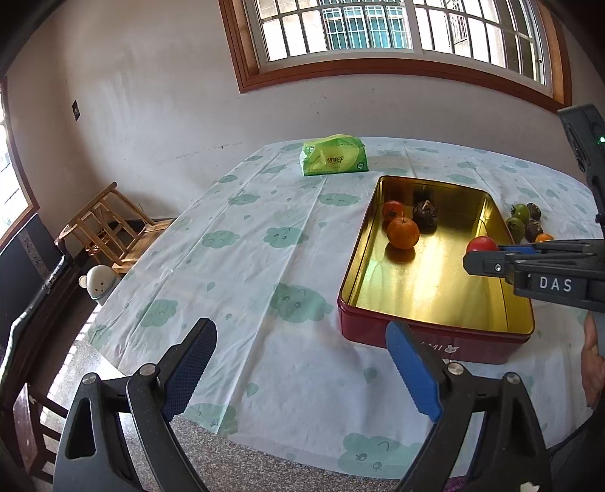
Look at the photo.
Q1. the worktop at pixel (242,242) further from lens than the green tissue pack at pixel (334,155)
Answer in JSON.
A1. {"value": false}

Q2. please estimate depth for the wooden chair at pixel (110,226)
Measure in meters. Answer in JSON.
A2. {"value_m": 0.993}

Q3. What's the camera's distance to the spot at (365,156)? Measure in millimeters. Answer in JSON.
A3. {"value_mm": 424}

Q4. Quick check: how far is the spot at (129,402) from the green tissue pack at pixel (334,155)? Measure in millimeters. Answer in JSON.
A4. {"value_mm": 475}

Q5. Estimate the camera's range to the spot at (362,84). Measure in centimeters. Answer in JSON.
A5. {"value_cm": 68.4}

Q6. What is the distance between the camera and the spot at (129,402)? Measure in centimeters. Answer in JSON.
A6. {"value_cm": 4.9}

